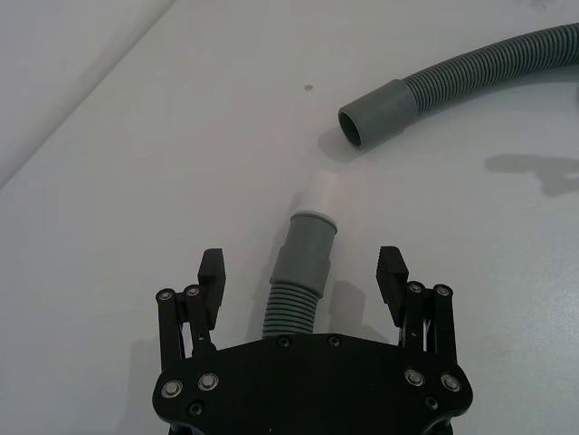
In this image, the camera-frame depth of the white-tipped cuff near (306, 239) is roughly 16cm.
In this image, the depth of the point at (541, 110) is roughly 22cm.
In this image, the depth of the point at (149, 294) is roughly 16cm.
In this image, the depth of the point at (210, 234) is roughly 18cm.
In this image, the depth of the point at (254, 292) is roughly 16cm.
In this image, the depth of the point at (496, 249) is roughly 17cm.
